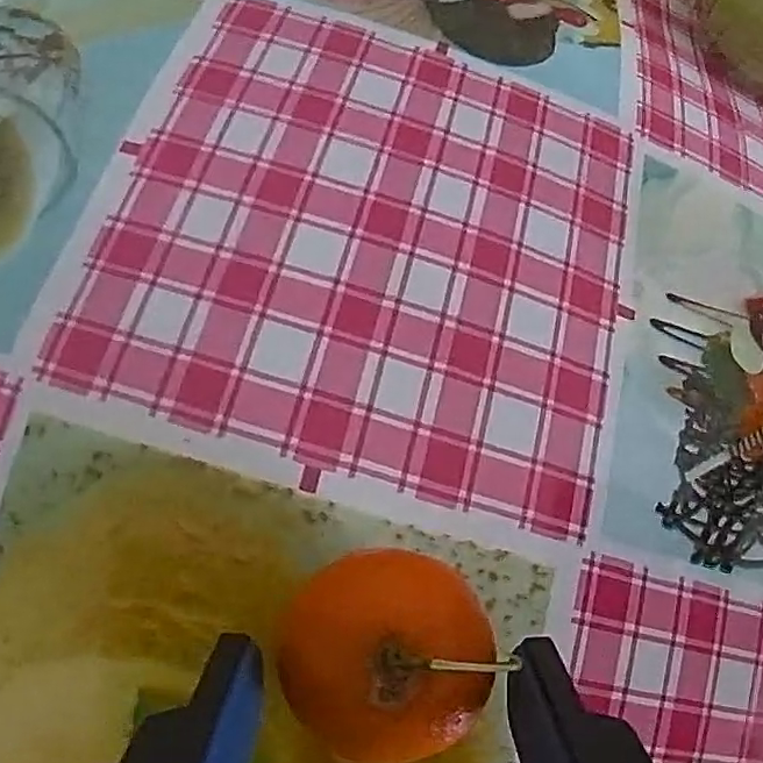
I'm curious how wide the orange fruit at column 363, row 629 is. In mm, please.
Approximately 36 mm.
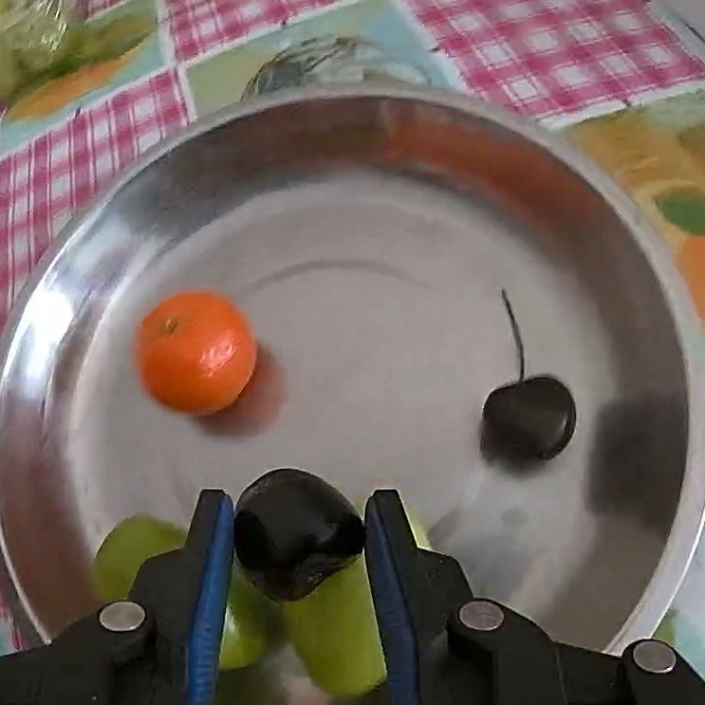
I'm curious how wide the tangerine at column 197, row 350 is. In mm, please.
Approximately 39 mm.
